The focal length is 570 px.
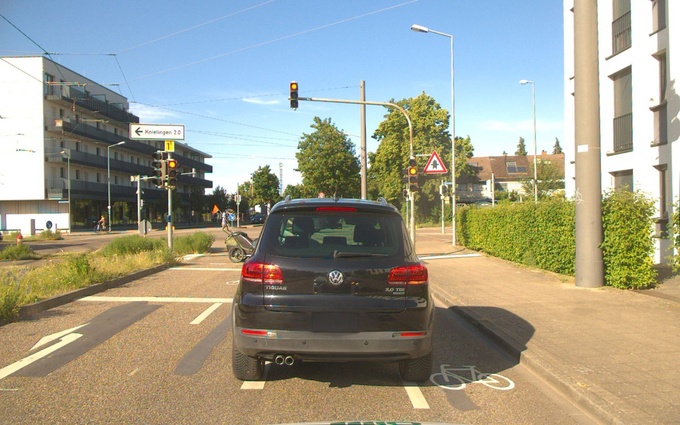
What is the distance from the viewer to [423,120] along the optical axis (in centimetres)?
4955

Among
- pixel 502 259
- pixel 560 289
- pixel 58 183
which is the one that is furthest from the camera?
pixel 58 183

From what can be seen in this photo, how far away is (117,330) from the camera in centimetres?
736

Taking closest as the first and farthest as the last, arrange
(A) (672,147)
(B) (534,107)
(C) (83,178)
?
(A) (672,147) < (B) (534,107) < (C) (83,178)

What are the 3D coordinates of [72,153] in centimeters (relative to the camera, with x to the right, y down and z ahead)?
(-2908, -564, 6091)

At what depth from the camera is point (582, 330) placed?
6943 millimetres

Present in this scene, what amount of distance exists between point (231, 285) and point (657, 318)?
806 cm

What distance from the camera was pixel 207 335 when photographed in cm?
722

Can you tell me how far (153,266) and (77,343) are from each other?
8.22m

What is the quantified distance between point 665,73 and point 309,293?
14439 millimetres

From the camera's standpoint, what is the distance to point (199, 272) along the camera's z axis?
14824 mm

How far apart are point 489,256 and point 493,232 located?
74 centimetres

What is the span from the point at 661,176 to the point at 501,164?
60978 mm

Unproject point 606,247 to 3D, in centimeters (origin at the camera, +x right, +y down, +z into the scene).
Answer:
(491, 69, 1077)

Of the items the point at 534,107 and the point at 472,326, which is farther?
the point at 534,107

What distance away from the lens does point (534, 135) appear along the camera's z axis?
104ft

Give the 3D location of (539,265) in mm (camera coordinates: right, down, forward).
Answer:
(4903, 1355, 14422)

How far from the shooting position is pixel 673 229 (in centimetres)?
871

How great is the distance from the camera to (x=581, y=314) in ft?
26.2

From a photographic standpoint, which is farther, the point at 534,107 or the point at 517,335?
the point at 534,107

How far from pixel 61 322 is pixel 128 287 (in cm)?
386

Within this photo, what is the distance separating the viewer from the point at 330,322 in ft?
15.0

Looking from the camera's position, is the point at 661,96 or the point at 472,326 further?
the point at 661,96
